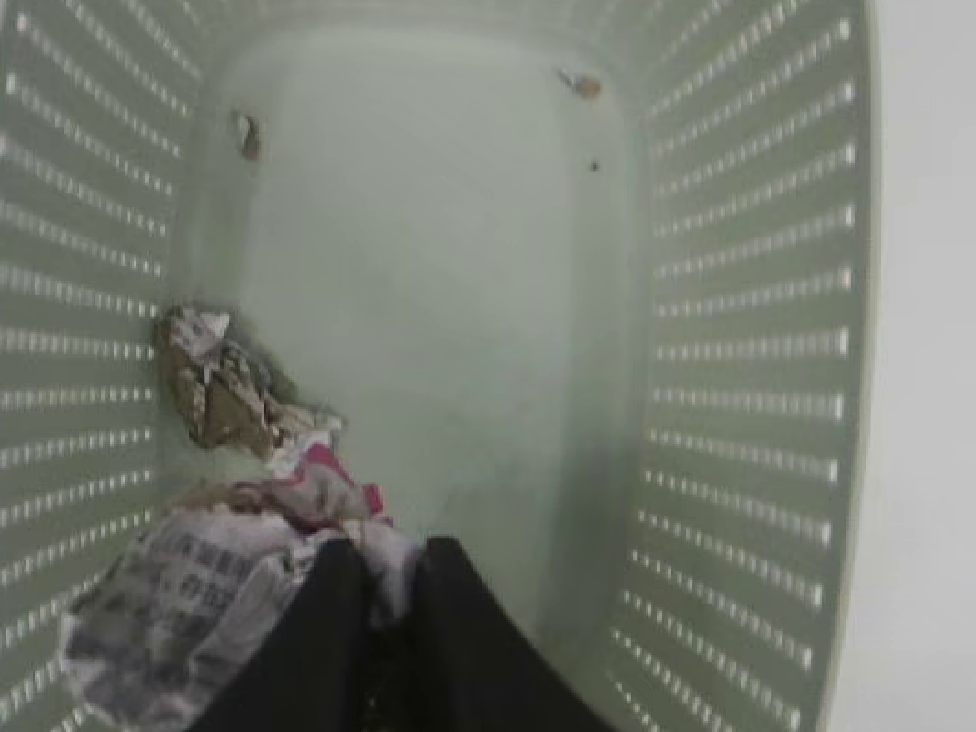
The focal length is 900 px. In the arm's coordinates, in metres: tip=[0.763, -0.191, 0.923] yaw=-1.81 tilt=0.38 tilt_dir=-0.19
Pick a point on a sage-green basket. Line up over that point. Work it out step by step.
Sage-green basket: at (575, 312)
Where the gripper would land: (383, 567)
Error right in the picture ≈ 0.053 m
Error up in the picture ≈ 0.038 m
Picture right, in the arm's axes = (cos(yaw), sin(yaw)) = (cos(-1.81), sin(-1.81)) = (-0.237, -0.972)
Picture up, in the arm's axes = (-sin(yaw), cos(yaw)) = (0.972, -0.237)
Move = error right × picture right + error up × picture up = 0.053 × (-0.237, -0.972) + 0.038 × (0.972, -0.237) = (0.024, -0.061) m
Goal = tip + move = (0.763, -0.191) + (0.024, -0.061) = (0.787, -0.252) m
Length of the move = √(0.024² + (-0.061)²) = 0.066 m
Lined up before moving (within 0.02 m)? 0.066 ≥ 0.02, so no
